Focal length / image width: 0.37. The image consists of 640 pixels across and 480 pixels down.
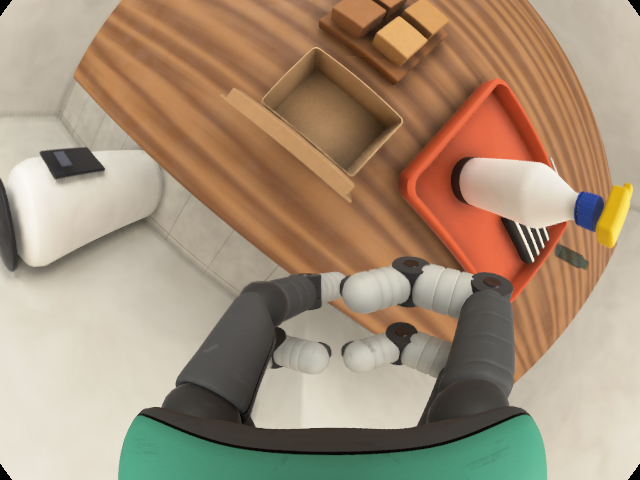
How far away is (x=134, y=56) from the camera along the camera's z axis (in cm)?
22.4

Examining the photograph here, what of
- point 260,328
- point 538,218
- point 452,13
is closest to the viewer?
point 260,328

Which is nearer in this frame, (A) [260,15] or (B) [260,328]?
(B) [260,328]

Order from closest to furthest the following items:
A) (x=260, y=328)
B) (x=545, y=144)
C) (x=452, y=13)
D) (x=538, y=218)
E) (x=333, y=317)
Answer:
1. (x=260, y=328)
2. (x=538, y=218)
3. (x=452, y=13)
4. (x=545, y=144)
5. (x=333, y=317)

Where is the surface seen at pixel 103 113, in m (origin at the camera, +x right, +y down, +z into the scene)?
(-1.374, -0.803, 0.881)

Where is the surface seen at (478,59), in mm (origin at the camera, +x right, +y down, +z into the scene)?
(262, -298, 243)

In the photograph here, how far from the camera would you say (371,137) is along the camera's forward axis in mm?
290

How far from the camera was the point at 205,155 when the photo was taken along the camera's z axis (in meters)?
0.293

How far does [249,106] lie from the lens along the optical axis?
140 millimetres

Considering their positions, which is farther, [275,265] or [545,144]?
[275,265]

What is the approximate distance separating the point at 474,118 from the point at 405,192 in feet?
0.585

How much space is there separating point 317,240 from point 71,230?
2.876ft

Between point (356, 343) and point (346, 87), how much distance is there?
0.281m

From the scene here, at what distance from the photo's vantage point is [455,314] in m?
0.073

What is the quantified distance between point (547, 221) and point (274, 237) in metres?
0.341

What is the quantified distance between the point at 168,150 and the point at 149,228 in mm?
1120

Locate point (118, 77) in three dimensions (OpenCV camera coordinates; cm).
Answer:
(-35.6, -28.7, 23.3)

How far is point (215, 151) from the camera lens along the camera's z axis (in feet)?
0.958

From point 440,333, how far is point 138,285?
1115 mm

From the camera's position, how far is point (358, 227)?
0.332 metres

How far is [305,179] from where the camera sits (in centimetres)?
30.9

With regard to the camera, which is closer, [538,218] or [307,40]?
[538,218]

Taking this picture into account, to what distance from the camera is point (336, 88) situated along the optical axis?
267 millimetres
